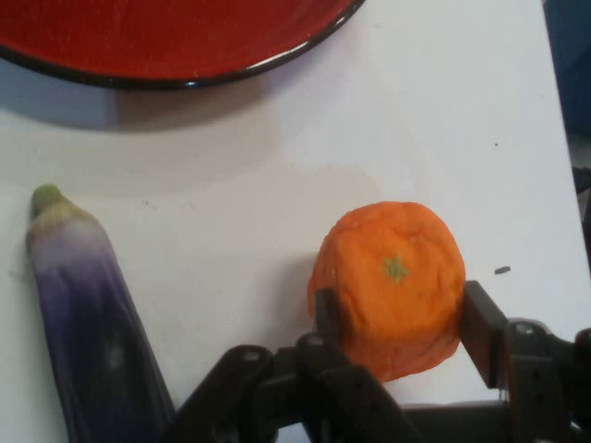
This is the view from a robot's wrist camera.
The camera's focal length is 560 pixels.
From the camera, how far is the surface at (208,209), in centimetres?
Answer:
The depth is 25 cm.
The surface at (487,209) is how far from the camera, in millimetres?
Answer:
Approximately 275 mm.
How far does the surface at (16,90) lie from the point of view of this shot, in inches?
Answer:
Close to 10 in.
